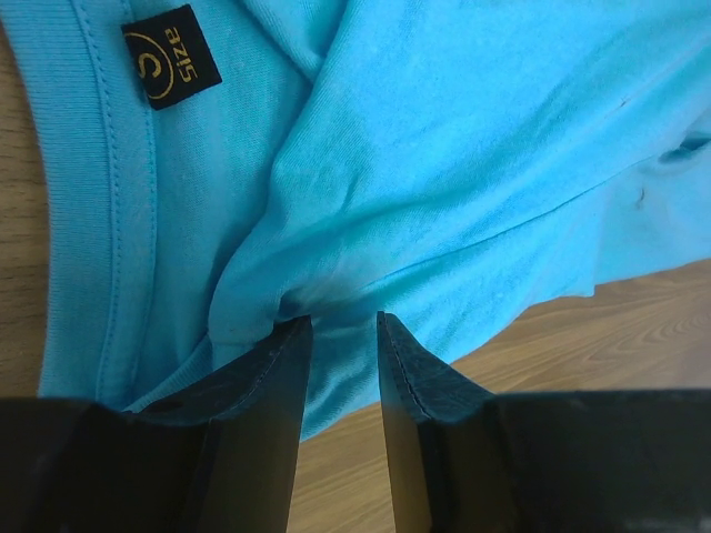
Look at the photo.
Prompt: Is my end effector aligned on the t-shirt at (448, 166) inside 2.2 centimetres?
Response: Nope.

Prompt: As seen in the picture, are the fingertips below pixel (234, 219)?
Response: Yep.

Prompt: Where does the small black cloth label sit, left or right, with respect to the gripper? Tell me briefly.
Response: Pretty sure it's left.

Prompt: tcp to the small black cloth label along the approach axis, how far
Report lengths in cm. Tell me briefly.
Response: 1.2 centimetres.

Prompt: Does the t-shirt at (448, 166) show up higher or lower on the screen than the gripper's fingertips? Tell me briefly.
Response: In the image, the t-shirt at (448, 166) appears higher than the gripper's fingertips.

